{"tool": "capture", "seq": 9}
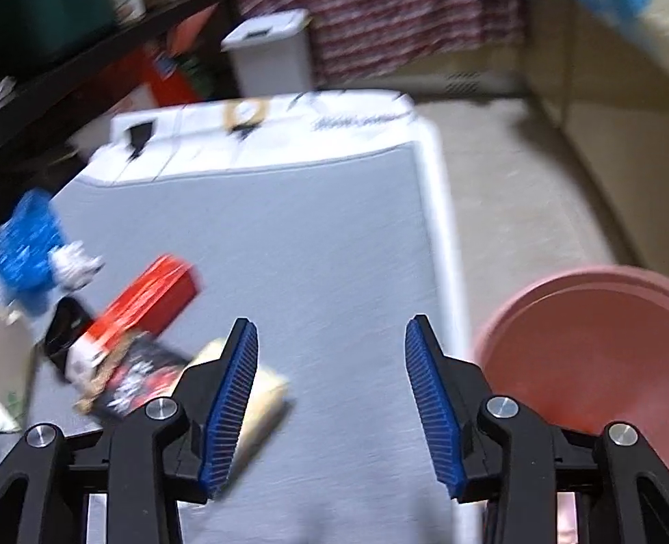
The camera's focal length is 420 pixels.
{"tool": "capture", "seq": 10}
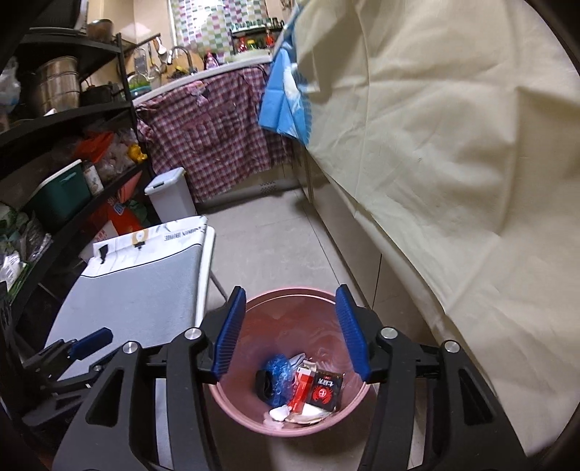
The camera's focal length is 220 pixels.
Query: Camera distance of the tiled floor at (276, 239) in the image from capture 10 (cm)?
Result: 99.3 cm.
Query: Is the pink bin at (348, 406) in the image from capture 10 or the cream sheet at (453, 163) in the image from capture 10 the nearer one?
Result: The cream sheet is nearer.
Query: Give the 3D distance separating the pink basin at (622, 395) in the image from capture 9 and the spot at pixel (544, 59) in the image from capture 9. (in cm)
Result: Roughly 84.0 cm.
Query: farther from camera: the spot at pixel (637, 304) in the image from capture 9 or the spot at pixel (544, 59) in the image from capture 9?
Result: The spot at pixel (544, 59) in the image from capture 9, I'd say.
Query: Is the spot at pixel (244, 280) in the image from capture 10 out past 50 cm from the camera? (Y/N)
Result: Y
